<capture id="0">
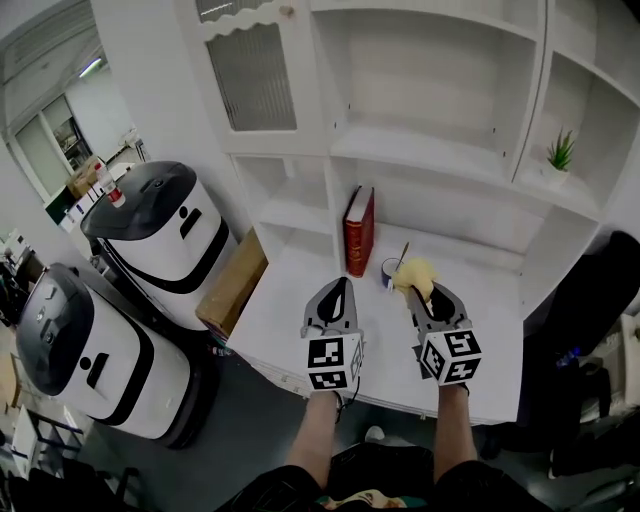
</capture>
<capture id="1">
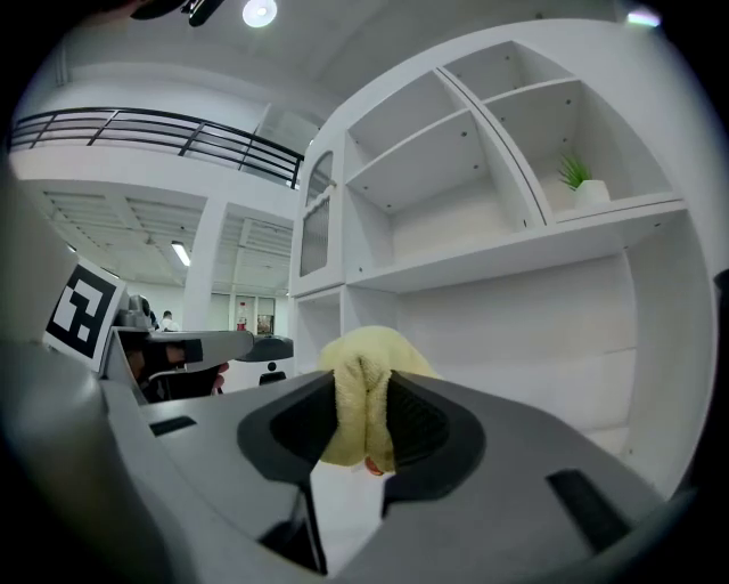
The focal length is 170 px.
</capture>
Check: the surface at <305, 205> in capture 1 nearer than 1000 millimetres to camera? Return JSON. {"answer": true}
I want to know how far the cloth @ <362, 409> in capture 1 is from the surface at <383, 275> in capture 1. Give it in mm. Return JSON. {"answer_mm": 291}
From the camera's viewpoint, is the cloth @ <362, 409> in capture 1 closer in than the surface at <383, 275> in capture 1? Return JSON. {"answer": true}
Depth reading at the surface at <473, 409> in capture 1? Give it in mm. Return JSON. {"answer_mm": 47}
